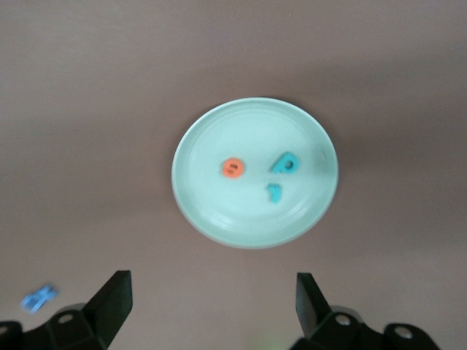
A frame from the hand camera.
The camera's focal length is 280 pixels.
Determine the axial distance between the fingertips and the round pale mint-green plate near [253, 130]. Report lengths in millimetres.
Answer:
184 mm.
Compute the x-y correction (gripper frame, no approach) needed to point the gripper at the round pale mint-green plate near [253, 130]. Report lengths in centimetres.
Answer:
Right: 3.4 cm and up: 9.3 cm.
